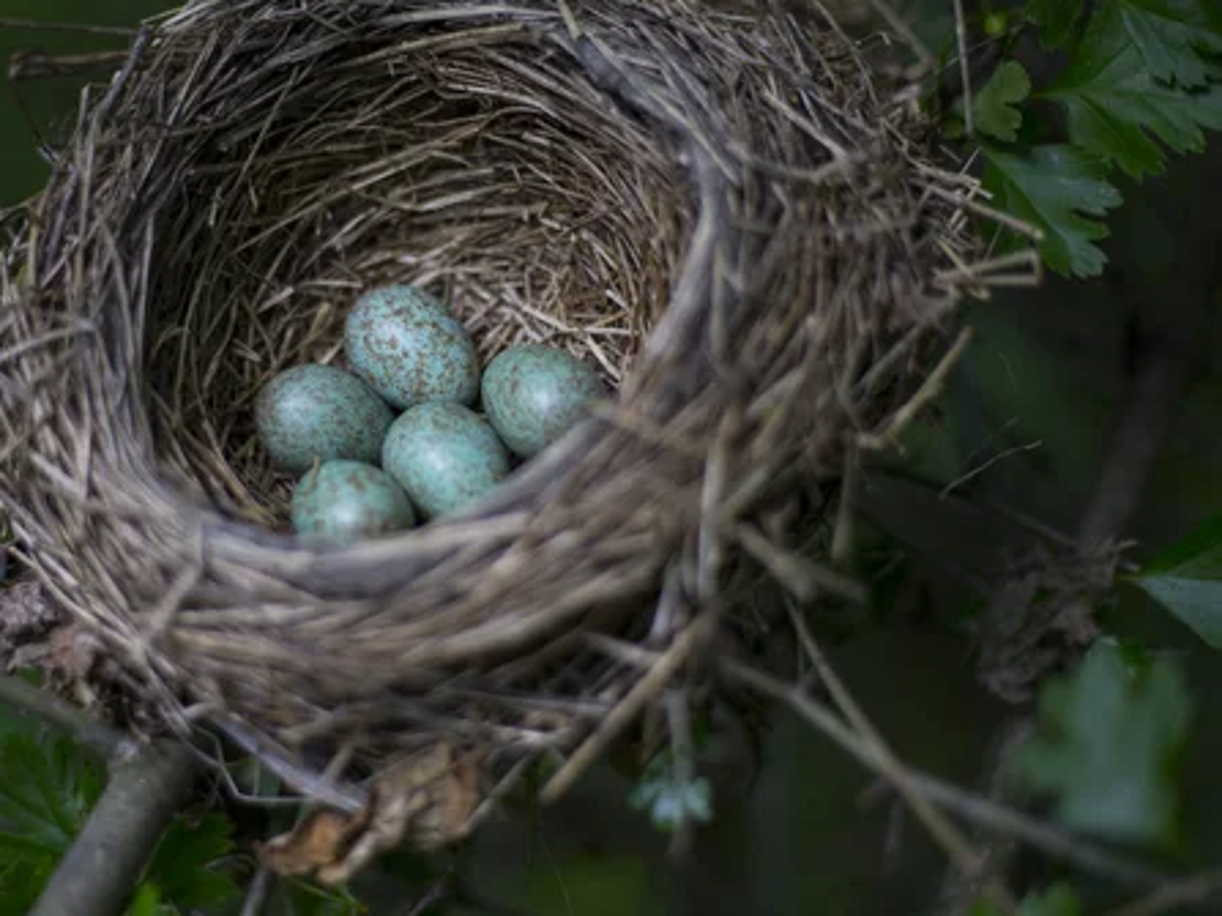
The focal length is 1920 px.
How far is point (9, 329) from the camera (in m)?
0.540
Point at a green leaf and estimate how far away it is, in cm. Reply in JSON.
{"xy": [1111, 745], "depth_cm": 39.5}
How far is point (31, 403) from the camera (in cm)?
52.2
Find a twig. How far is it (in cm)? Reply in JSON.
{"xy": [958, 797], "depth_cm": 40.6}
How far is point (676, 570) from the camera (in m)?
0.470
